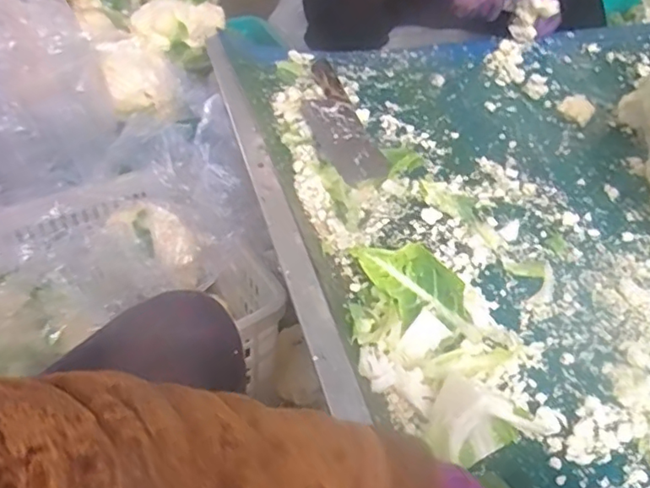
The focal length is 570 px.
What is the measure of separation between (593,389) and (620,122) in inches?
20.74

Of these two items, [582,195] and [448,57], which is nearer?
[582,195]

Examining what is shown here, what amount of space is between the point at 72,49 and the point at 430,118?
1.689 ft

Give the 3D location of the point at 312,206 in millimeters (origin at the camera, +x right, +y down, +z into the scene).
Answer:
(-15, -47, 705)

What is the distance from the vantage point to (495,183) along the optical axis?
77.1cm

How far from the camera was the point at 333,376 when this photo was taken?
0.497 m

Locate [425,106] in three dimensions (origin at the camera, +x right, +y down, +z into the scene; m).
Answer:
(0.159, -0.217, 0.901)

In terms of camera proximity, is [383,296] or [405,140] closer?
[383,296]

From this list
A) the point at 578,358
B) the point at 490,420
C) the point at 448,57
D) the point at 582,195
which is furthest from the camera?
the point at 448,57

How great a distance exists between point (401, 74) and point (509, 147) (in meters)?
0.241

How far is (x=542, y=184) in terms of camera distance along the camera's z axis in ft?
2.553

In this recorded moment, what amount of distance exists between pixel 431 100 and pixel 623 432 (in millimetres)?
569

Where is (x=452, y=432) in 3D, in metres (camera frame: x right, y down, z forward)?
(0.107, 0.158, 0.475)

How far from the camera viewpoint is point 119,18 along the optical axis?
1130mm

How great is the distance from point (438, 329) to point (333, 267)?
13.5cm

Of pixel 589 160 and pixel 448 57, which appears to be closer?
pixel 589 160

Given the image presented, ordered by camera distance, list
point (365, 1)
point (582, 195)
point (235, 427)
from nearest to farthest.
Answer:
point (235, 427), point (582, 195), point (365, 1)

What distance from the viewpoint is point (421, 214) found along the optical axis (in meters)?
0.711

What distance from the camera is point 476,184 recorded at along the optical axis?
0.766m

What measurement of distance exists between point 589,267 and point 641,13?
3.653 ft

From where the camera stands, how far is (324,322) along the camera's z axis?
1.744ft

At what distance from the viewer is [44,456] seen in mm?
222

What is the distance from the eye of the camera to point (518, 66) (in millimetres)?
1014
